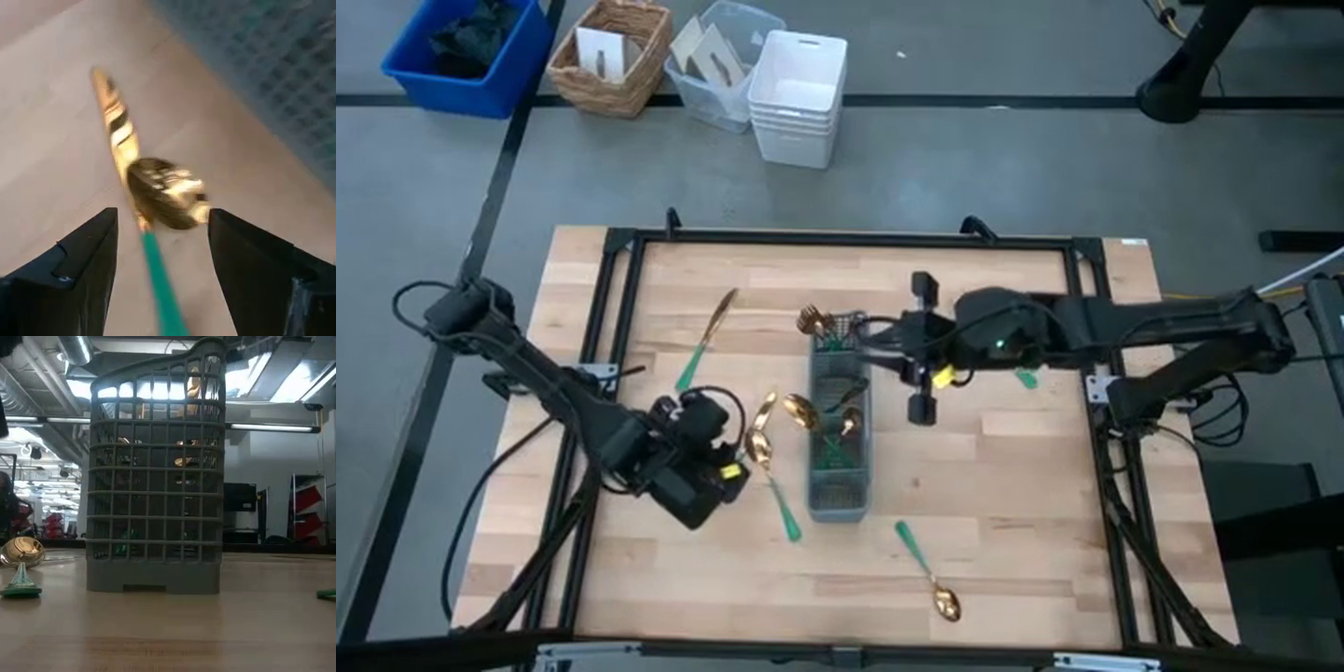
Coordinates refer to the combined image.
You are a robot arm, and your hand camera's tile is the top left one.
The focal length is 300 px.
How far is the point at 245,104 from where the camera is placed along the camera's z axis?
0.797 ft

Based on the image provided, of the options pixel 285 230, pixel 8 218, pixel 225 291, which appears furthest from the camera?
pixel 285 230

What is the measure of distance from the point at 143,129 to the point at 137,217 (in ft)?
0.215

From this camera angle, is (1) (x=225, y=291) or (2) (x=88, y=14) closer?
(1) (x=225, y=291)

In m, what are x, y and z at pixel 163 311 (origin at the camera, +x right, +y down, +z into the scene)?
(-0.003, 0.093, 0.195)

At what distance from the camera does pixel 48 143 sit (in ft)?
0.687

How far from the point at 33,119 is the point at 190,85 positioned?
0.123 meters

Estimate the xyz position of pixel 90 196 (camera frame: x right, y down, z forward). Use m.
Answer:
(-0.055, 0.020, 0.205)

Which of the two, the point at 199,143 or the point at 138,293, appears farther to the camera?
the point at 199,143

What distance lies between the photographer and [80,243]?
0.075 metres

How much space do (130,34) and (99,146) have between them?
0.098m

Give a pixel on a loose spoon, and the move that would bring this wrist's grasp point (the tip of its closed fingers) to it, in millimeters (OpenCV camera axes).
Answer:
[163, 194], offset (2, -3, 91)

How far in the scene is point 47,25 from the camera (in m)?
0.233

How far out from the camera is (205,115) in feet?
0.772

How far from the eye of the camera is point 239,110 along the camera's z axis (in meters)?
0.241

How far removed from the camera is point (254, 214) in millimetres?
222

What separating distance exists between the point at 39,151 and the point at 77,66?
7.4 centimetres

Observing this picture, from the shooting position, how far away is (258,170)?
0.758 feet
